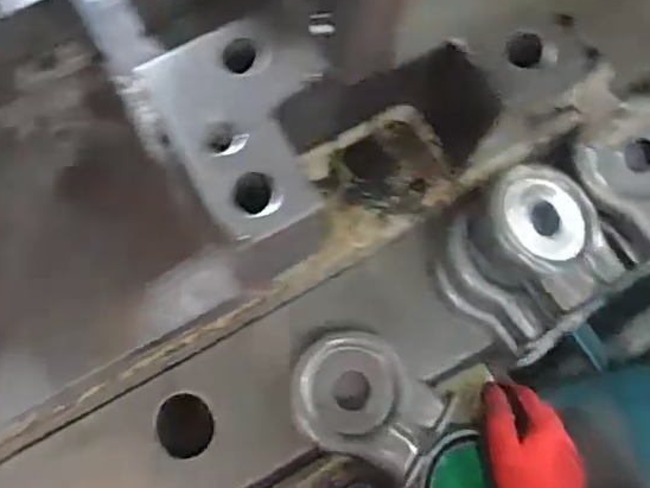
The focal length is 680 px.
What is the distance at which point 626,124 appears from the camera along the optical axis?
1.570 feet

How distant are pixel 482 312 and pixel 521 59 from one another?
0.779 feet

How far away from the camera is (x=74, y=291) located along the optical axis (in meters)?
0.479

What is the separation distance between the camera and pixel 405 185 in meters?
0.593

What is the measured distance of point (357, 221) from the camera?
586 millimetres

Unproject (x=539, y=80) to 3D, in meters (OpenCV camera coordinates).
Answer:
(0.132, -0.102, 0.429)

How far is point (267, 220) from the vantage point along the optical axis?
38.2 centimetres

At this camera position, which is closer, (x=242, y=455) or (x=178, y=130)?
(x=178, y=130)

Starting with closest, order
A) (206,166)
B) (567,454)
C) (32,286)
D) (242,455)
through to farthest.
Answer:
(206,166) → (32,286) → (567,454) → (242,455)

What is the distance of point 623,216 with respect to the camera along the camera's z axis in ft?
1.960

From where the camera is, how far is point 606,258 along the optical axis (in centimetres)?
56.5

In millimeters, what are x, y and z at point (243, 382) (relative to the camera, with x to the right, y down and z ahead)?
(-78, 130, 652)

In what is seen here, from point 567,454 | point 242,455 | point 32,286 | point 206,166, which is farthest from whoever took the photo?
point 242,455

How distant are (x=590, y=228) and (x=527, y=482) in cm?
20.4

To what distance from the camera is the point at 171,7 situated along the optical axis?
1.664 ft

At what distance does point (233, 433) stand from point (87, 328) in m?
0.211

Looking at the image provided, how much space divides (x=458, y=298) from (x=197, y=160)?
0.298 metres

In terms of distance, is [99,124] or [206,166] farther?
[99,124]

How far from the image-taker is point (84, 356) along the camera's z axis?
479 mm

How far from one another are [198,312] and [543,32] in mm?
288

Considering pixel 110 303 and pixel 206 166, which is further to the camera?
pixel 110 303

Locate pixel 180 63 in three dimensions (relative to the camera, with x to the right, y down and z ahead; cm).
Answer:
(-8.7, -10.8, 40.0)

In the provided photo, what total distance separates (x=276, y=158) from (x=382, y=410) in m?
0.258
